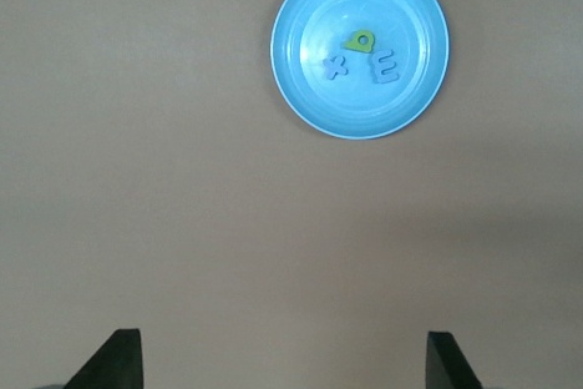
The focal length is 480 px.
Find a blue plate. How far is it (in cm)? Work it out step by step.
Position in the image: (300, 91)
Endpoints: (270, 48), (449, 48)
Size in the image = 449 - 270 = 179 px
Real size ≈ 19.9 cm
Distance = focal length × real size / size in the image = 480 × 19.9 / 179 = 53.4 cm
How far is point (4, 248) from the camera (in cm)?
63.4
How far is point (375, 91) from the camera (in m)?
0.561
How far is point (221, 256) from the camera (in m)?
0.616
